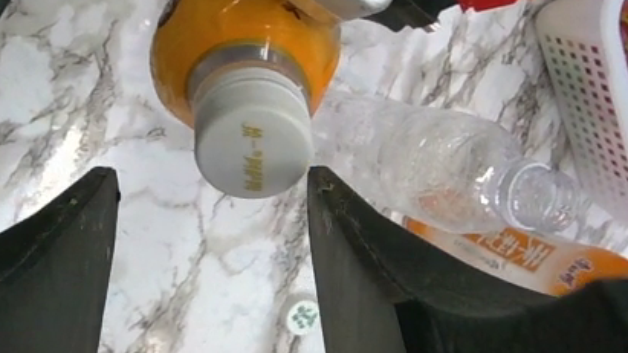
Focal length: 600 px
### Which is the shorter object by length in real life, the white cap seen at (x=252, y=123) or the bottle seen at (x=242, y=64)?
the white cap

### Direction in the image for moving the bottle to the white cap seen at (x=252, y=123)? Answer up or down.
down

